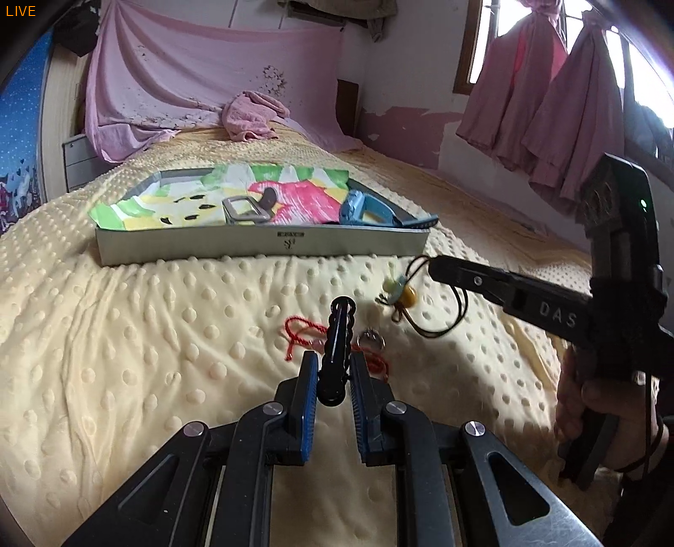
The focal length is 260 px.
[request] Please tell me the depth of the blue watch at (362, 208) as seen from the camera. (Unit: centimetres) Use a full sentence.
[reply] From where the picture was taken, the blue watch at (362, 208) is about 29.7 centimetres away.
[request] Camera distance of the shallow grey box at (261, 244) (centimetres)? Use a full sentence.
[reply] The distance from the camera to the shallow grey box at (261, 244) is 21.4 centimetres.
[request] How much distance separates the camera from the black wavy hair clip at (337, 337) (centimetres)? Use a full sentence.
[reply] Measured from the camera, the black wavy hair clip at (337, 337) is 12.7 centimetres away.
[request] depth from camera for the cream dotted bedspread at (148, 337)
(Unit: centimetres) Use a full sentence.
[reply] The camera is separated from the cream dotted bedspread at (148, 337) by 13.3 centimetres.
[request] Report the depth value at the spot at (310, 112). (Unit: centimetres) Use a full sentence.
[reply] The camera's distance to the spot at (310, 112) comes out to 143.5 centimetres.
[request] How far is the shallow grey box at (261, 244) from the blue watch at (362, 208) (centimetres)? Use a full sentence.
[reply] Between the shallow grey box at (261, 244) and the blue watch at (362, 208), the distance is 14.0 centimetres.
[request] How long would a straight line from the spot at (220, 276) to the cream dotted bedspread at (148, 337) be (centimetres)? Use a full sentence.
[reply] The distance of the spot at (220, 276) from the cream dotted bedspread at (148, 337) is about 7.5 centimetres.
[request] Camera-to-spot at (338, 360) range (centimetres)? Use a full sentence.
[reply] The estimated depth of the spot at (338, 360) from the camera is 11.8 centimetres.
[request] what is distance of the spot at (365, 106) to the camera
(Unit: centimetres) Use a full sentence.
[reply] The spot at (365, 106) appears at a camera distance of 155.4 centimetres.
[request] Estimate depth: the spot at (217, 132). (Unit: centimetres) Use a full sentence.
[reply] The spot at (217, 132) lies at roughly 99.9 centimetres from the camera.
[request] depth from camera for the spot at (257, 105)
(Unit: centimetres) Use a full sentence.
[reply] In camera coordinates, the spot at (257, 105) has a depth of 106.3 centimetres.
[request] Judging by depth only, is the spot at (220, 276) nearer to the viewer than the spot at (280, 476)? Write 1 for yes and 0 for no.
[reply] 0
